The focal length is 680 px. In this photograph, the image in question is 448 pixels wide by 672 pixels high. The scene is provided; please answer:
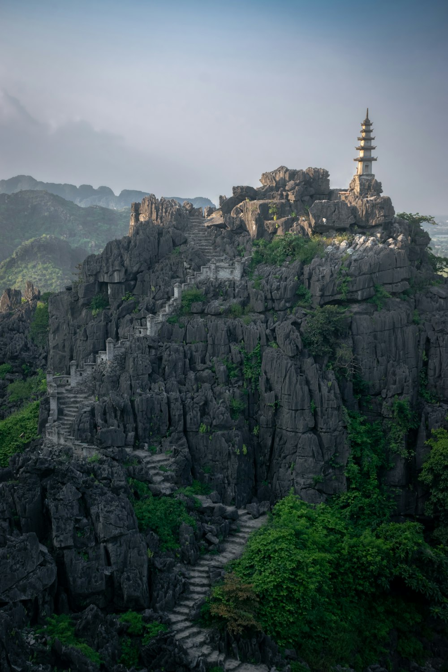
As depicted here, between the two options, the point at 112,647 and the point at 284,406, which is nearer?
the point at 112,647

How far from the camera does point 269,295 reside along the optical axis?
143 ft

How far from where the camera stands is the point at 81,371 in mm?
41875

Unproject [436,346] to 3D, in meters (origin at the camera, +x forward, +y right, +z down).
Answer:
(43.69, 13.72, 0.65)

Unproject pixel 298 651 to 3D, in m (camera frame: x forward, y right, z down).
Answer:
(27.86, 3.07, 12.99)

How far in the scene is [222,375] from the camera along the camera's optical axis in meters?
40.4

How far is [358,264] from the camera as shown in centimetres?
4319

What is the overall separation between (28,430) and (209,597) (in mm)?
17587

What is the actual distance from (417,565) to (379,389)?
12.2 metres

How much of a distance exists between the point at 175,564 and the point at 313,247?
23476 millimetres

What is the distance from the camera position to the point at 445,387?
141 feet

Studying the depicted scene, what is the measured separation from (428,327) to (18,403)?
27.8 metres

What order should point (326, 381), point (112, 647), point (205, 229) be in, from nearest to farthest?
point (112, 647) < point (326, 381) < point (205, 229)

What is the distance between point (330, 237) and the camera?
153 feet

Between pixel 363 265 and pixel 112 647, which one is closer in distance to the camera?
pixel 112 647

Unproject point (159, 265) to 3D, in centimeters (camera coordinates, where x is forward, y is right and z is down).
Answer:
(4688, -448, -489)

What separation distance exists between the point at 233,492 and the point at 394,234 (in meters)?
21.2

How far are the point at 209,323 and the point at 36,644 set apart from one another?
76.1 feet

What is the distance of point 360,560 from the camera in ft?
105

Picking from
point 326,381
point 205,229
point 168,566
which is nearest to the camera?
point 168,566

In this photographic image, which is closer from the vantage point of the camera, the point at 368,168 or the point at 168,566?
the point at 168,566

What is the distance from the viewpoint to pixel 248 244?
47625 millimetres

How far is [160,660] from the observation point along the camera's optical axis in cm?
2403
